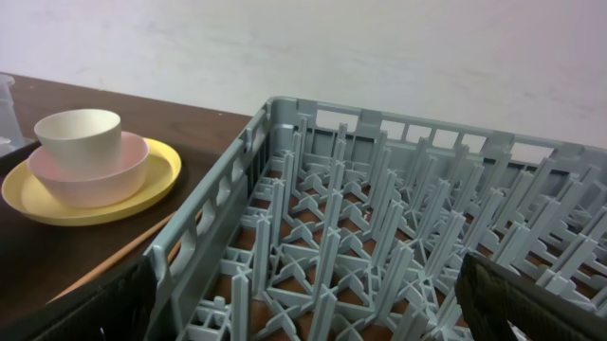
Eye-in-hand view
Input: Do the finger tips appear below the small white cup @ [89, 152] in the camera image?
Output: Yes.
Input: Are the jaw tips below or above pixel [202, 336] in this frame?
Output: In the frame, the jaw tips are above pixel [202, 336].
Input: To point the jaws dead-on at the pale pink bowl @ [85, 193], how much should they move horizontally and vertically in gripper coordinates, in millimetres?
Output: Move the gripper 226 mm to the left and 85 mm down.
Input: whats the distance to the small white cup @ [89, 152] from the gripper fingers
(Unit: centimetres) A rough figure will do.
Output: roughly 30 cm
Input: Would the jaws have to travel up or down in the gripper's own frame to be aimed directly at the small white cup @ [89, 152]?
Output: Move the gripper down.
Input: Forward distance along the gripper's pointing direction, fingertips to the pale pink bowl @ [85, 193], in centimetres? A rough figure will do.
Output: Still 21 cm.
